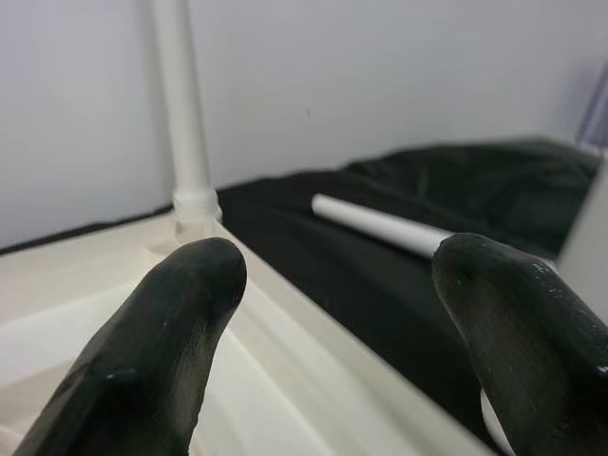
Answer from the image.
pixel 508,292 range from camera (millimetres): 72
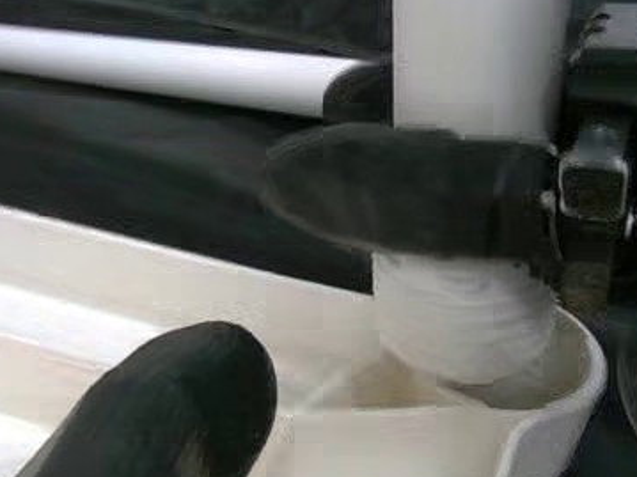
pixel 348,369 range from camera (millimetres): 203
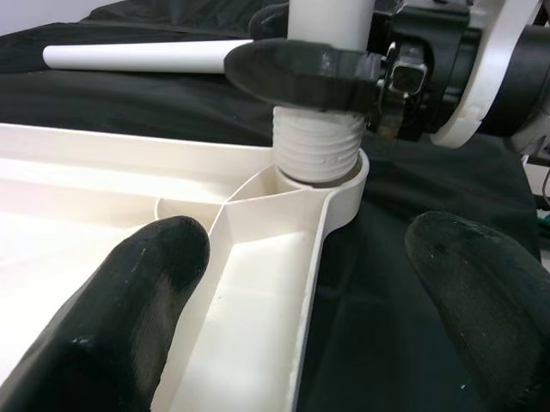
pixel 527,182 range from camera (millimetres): 266
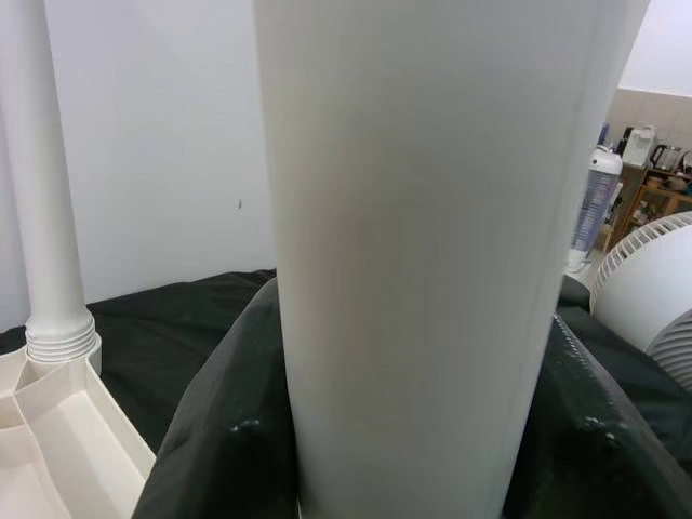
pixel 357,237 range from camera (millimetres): 55
